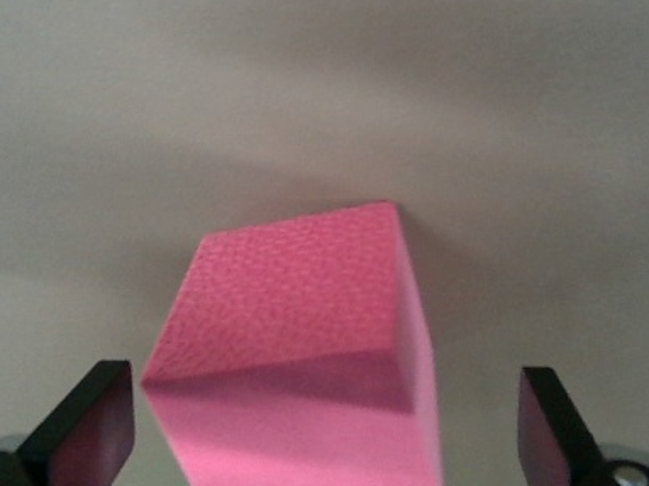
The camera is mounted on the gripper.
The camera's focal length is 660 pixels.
Robot, how far are your fingertips from the red block at column 302, row 390, in centimeters? 3.0
